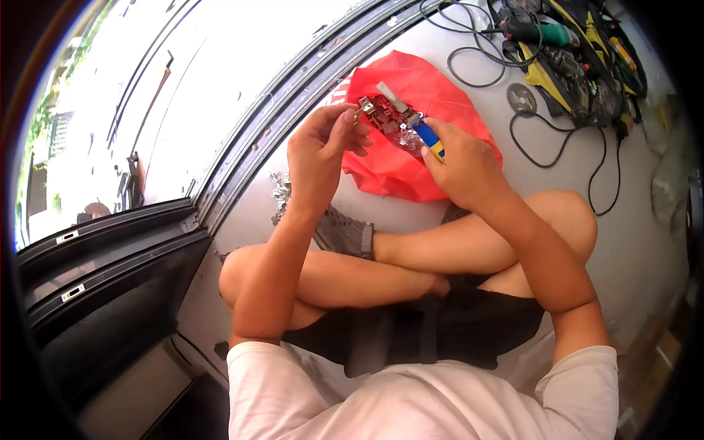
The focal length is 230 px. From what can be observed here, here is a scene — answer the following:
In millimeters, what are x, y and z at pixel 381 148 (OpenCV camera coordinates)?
(41, -152, 424)

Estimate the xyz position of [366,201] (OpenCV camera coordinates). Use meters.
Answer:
(0.015, -0.058, 0.540)

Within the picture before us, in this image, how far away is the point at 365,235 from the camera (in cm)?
46.3

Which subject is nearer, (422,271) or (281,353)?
(281,353)

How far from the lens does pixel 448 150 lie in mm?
248

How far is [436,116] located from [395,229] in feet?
0.940

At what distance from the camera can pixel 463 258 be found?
1.197 ft

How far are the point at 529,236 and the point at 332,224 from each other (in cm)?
35.9

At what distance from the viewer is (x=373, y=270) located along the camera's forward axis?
0.438 m

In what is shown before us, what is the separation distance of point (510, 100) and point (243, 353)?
760 mm

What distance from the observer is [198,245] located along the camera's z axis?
60.4cm

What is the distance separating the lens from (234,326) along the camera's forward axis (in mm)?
275

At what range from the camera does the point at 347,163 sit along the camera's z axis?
46.1 cm

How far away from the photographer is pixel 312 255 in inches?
16.59

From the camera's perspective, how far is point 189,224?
23.23 inches

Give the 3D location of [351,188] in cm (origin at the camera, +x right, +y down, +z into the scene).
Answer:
(-2.1, -8.9, 53.5)

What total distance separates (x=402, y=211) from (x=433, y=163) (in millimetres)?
272

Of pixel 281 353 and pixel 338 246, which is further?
pixel 338 246

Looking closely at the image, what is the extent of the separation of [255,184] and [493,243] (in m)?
0.590

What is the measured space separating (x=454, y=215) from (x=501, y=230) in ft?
0.686
